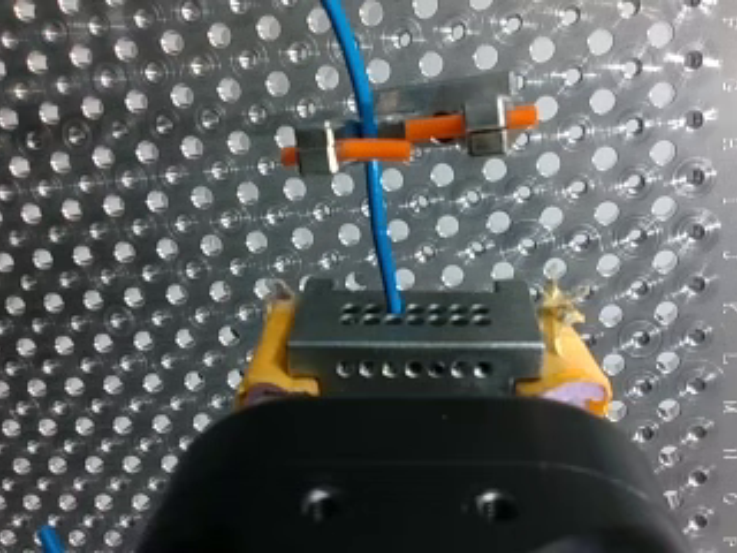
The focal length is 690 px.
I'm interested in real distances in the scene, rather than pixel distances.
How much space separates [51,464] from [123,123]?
0.564 feet

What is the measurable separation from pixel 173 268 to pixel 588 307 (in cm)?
17.5

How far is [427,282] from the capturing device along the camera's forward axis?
0.279 metres

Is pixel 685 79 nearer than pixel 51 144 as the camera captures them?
Yes

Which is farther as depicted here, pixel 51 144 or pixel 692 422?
pixel 51 144

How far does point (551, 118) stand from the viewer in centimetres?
25.2

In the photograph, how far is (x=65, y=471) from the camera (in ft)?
1.134

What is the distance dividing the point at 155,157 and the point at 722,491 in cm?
26.9

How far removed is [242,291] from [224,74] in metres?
0.088

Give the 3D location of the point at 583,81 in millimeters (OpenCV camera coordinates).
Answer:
(78, -70, 246)

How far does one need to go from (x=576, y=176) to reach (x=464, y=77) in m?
0.056

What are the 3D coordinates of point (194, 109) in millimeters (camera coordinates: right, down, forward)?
(-69, -67, 283)

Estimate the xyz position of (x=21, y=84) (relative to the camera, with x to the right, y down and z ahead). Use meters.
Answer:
(-0.144, -0.080, 0.299)

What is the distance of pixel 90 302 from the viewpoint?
1.043 ft

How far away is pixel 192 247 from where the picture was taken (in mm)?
299

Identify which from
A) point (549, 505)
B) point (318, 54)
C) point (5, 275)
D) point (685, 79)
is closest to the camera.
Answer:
point (549, 505)

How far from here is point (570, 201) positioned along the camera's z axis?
25.7 centimetres

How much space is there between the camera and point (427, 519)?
2.80 inches

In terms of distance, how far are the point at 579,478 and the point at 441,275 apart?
7.99 inches

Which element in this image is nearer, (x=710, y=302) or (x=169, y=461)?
(x=710, y=302)

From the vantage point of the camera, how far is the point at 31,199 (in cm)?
31.1

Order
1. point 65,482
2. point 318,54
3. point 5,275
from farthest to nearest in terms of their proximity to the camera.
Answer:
point 65,482
point 5,275
point 318,54

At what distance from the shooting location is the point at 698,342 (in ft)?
0.849
